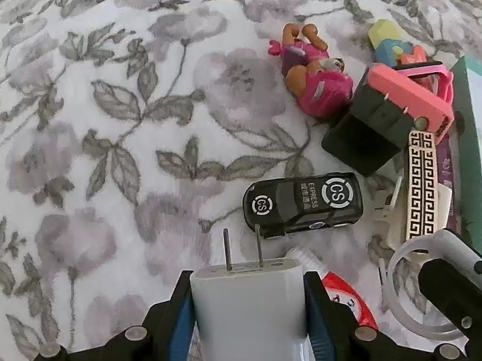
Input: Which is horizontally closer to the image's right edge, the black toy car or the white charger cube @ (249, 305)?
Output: the black toy car
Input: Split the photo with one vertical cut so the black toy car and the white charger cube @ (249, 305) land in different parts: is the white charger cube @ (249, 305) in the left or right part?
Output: left
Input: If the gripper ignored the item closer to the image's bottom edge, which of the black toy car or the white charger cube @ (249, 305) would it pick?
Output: the black toy car
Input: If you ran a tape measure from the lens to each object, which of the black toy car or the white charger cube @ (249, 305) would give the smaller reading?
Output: the white charger cube
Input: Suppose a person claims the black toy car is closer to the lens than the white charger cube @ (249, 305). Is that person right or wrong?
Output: wrong
